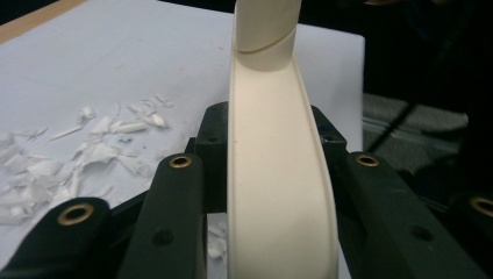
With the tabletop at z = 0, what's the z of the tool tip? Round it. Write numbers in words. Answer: eleven centimetres
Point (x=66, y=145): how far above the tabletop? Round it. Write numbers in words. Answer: zero centimetres
